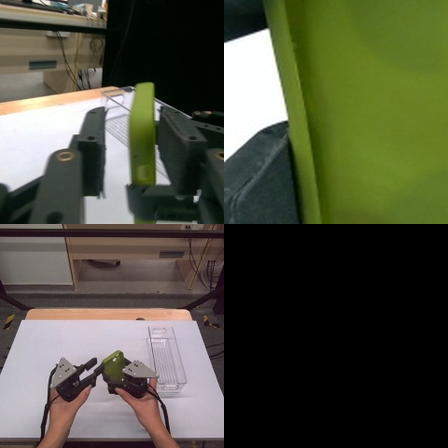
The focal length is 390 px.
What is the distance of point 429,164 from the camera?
0.078 metres

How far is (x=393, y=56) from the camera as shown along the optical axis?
0.238ft

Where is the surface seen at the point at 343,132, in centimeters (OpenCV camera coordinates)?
(0.2, 0.4, 7.8)

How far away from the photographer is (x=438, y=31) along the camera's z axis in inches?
2.70

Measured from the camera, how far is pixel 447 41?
69 mm

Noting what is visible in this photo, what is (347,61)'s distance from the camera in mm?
74

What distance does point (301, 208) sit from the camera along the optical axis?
3.28 inches

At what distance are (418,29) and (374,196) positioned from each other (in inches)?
1.41

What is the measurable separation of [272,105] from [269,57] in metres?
0.104

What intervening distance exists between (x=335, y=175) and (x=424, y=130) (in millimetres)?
20

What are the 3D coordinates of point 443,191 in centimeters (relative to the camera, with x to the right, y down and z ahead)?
(2.3, 1.7, 7.9)

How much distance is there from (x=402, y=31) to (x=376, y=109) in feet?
0.053

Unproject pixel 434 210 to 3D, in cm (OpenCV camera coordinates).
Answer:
(2.1, 2.1, 8.1)

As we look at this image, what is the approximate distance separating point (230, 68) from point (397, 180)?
388mm

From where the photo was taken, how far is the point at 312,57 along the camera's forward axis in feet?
0.244

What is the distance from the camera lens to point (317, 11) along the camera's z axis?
71 mm

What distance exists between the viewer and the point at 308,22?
0.072 meters
